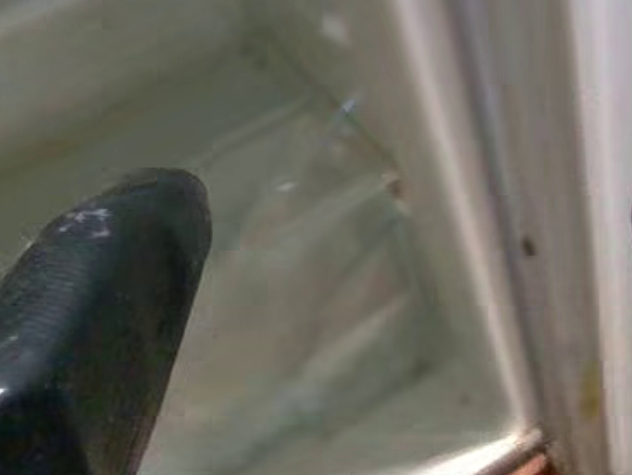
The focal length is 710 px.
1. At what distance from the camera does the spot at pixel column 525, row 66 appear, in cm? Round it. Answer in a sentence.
From the lens, the spot at pixel column 525, row 66 is about 24 cm away.
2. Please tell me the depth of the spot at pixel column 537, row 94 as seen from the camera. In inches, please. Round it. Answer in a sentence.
The distance from the camera to the spot at pixel column 537, row 94 is 10 in.
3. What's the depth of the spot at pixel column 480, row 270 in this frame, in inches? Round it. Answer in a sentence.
In this image, the depth of the spot at pixel column 480, row 270 is roughly 15 in.
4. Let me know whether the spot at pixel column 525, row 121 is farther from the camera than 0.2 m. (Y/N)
Y
